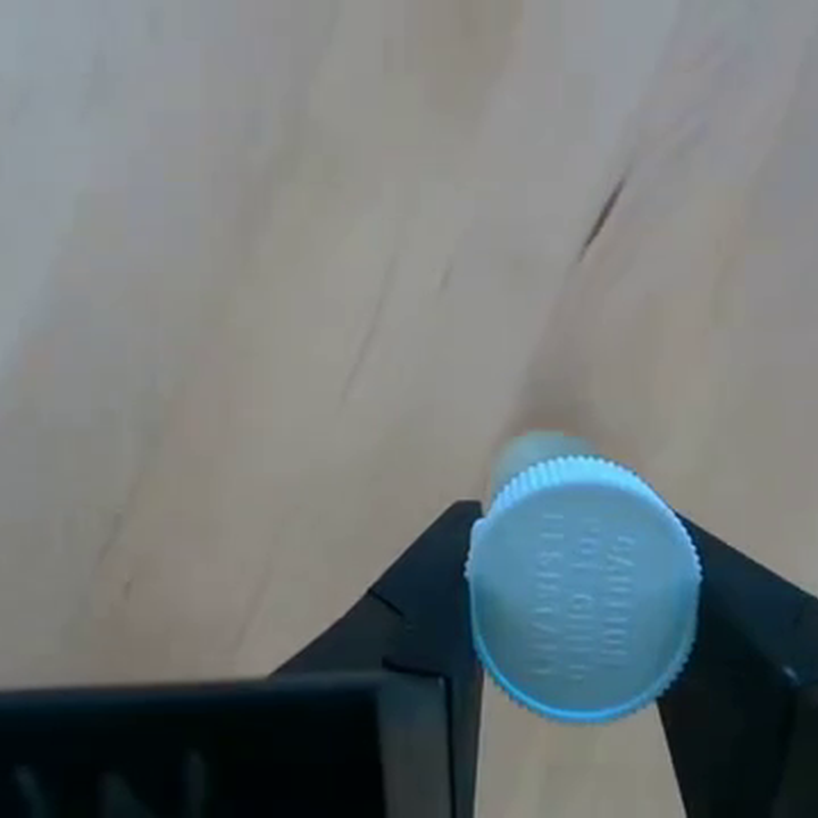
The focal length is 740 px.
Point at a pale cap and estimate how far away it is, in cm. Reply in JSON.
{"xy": [582, 587], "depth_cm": 7.6}
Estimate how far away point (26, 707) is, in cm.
3.5
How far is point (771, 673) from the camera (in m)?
0.062
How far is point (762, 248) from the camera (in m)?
0.239
